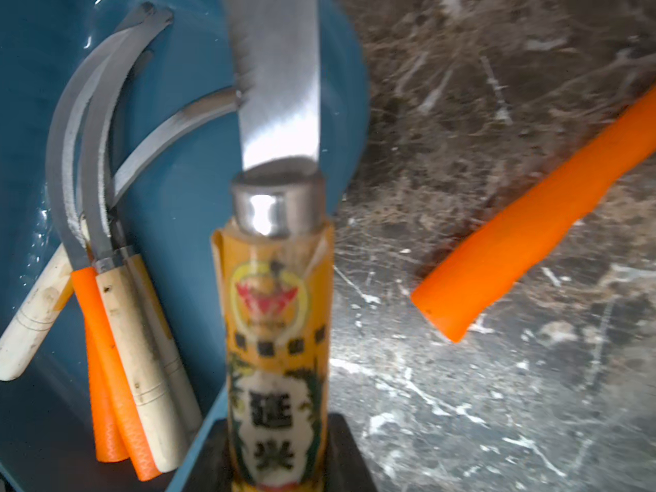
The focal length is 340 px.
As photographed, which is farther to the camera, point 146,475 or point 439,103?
point 146,475

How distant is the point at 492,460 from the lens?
8.27 inches

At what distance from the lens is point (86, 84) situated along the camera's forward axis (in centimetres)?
20.2

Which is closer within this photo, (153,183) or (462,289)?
(462,289)

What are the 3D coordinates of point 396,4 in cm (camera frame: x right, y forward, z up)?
(3.5, 18.6, 11.9)

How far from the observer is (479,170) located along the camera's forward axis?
18.9 centimetres

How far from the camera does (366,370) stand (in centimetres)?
22.0

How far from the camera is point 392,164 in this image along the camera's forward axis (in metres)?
0.199

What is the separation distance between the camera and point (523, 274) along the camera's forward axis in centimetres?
19.2

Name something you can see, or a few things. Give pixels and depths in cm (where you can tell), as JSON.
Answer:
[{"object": "bundled sickles", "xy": [108, 252], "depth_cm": 21.0}, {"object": "tray", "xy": [2, 92], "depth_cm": 19.9}, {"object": "orange-handled sickle", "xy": [560, 200], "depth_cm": 17.0}, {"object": "pale-handled sickle", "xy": [276, 331]}]

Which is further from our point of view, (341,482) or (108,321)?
(108,321)

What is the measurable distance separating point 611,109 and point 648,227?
0.052m

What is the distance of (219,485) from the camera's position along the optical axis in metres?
0.067

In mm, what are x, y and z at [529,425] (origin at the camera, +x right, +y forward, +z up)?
(105, 202, -89)

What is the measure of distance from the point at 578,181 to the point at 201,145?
0.203 m

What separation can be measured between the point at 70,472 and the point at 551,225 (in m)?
0.354

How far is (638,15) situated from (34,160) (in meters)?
0.371

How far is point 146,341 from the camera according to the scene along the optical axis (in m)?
0.211
